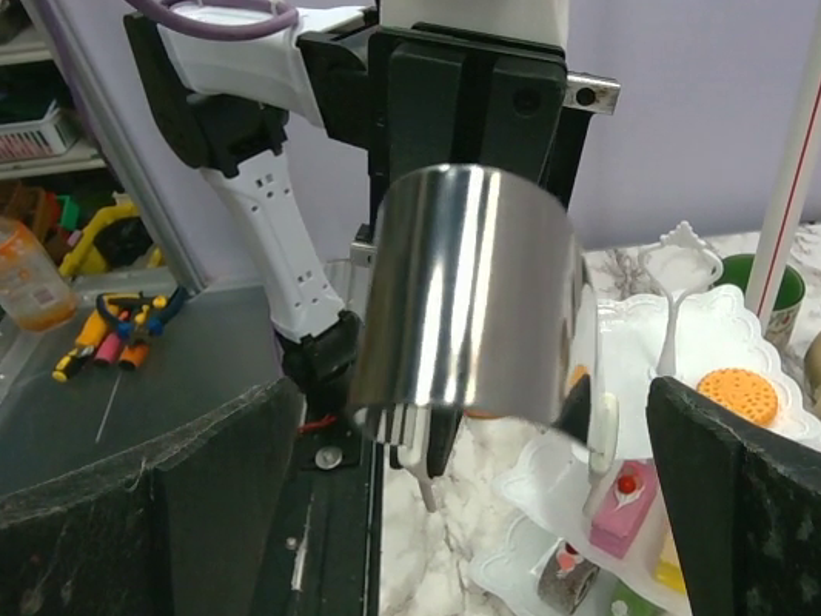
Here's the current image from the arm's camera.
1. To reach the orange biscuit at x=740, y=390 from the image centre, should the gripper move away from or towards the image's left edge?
Away from
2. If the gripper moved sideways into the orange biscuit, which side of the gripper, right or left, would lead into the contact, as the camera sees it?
Right
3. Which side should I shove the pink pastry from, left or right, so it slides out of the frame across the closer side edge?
Left
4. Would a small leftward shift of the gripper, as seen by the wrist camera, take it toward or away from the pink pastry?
Away from
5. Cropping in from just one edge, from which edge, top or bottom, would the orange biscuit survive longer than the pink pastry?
Bottom
